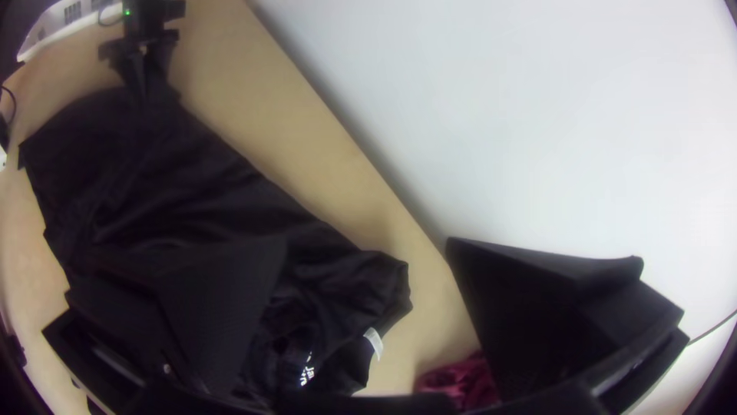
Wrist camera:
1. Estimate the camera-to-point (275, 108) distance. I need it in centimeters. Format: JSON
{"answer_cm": 41.5}
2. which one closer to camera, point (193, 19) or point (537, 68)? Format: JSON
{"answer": "point (537, 68)"}
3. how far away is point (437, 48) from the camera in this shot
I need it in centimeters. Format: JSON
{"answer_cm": 40.4}
